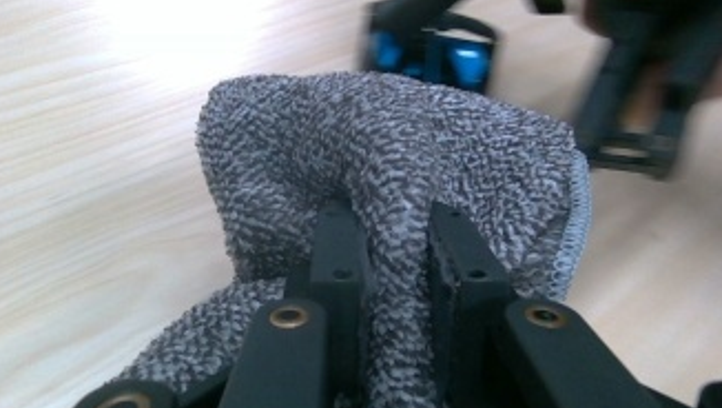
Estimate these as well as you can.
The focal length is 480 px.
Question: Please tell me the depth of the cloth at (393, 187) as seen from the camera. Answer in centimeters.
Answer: approx. 8.8 centimeters

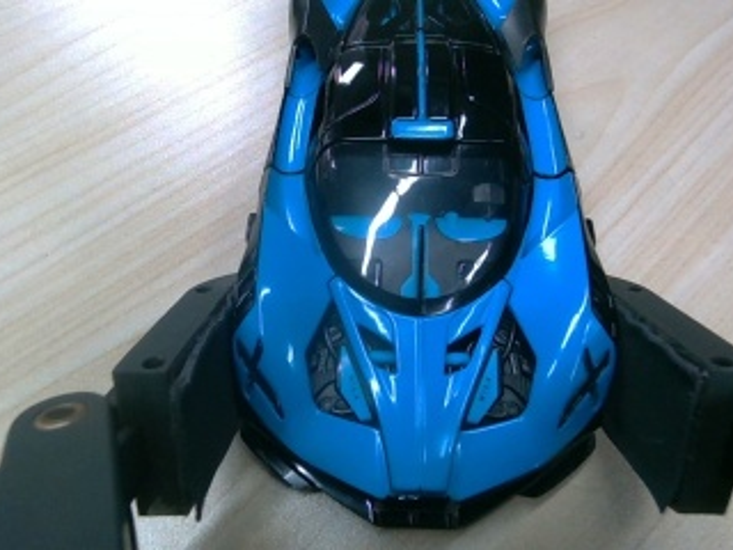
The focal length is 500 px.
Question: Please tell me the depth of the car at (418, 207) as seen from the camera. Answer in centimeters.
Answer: approx. 8.2 centimeters

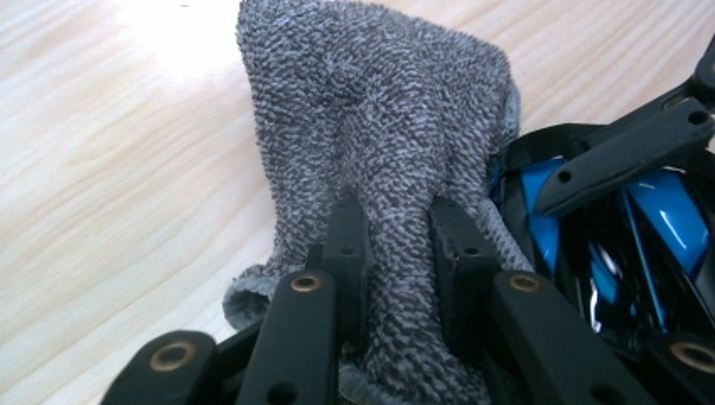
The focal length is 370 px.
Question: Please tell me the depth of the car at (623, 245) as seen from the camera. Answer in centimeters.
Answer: approx. 10.1 centimeters

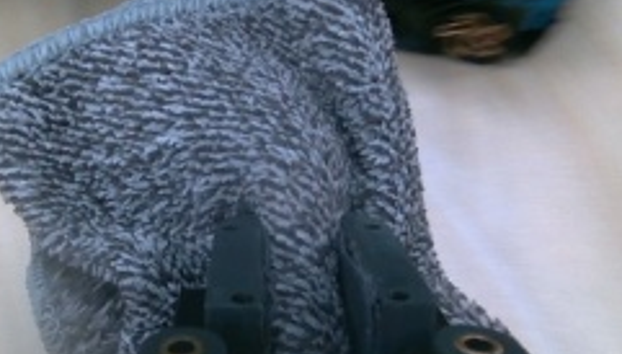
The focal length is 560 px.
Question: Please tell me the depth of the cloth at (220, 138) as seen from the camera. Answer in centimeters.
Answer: approx. 8.6 centimeters

